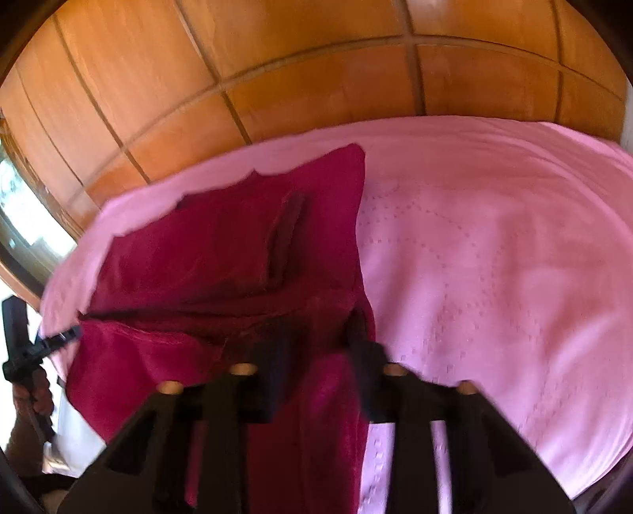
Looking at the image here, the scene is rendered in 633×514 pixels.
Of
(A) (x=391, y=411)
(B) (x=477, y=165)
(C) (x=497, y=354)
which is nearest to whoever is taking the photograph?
(A) (x=391, y=411)

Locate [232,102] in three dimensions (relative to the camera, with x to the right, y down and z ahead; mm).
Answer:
(-170, -329, 394)

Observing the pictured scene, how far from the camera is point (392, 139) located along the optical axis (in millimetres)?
321

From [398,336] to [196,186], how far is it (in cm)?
46.6

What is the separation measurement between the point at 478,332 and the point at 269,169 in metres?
0.37

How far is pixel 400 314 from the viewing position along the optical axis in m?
0.17

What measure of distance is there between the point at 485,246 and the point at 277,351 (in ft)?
0.62

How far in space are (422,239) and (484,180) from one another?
12.7cm

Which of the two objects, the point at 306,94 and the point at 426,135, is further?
the point at 306,94

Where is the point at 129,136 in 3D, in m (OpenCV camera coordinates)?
(-0.494, -0.339, 0.437)

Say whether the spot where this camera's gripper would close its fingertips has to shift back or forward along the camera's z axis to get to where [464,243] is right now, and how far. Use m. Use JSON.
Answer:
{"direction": "forward", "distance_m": 0.056}

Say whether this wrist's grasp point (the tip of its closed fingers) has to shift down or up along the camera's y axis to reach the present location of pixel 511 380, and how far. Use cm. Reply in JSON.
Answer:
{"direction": "down", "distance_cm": 4.2}

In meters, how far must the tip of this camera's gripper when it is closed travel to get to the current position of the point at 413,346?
0.07

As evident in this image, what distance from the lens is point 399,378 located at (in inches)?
2.81

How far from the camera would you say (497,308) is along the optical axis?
14.4 centimetres

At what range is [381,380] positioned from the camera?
0.07 metres

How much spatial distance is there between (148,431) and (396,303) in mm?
170

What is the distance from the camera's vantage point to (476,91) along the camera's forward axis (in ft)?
0.98

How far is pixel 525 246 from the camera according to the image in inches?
6.32

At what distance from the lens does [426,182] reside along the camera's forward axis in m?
0.24

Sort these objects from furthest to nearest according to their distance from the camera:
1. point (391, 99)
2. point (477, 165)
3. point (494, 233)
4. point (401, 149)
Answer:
1. point (391, 99)
2. point (401, 149)
3. point (477, 165)
4. point (494, 233)

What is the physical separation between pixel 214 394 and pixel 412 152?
1.106 feet

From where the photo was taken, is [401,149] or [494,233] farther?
[401,149]

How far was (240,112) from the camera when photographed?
41.5 centimetres

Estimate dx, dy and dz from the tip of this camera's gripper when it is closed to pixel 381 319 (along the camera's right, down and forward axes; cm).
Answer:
(4.6, 0.3, 4.2)

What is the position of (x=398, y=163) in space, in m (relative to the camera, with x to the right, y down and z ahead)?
(0.104, -0.127, 0.278)

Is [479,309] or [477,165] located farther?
[477,165]
